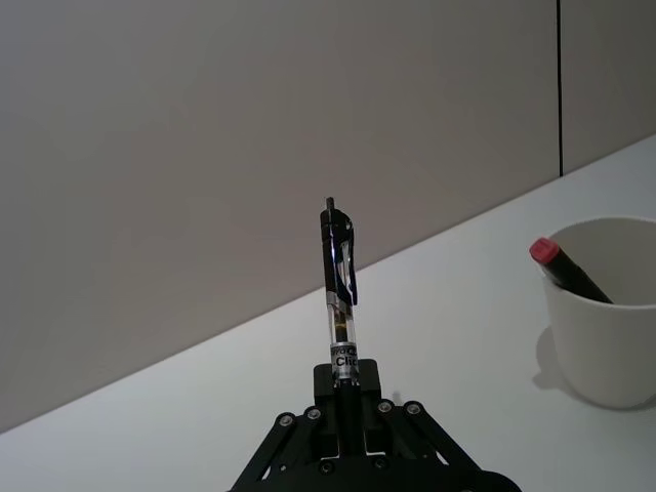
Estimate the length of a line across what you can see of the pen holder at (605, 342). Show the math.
Physical span ≈ 12.6 cm
Edges: (599, 218), (599, 404)
Span in the image = 404 - 218 = 186 px
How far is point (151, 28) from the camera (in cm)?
32.4
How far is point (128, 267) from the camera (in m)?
0.409
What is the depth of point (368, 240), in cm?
48.4
